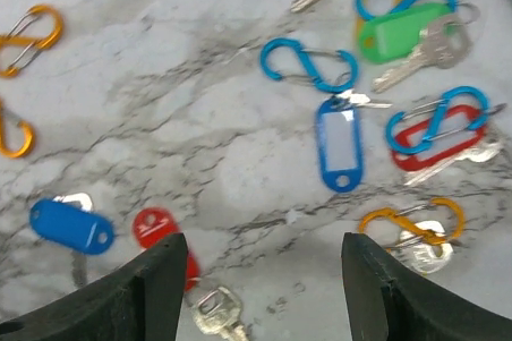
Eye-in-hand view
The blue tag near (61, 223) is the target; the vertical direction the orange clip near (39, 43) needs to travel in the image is down.
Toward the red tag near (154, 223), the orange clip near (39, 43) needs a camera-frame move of 2.7 inches right, 3.9 inches down and 0.4 inches back.
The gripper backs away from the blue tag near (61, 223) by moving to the right.
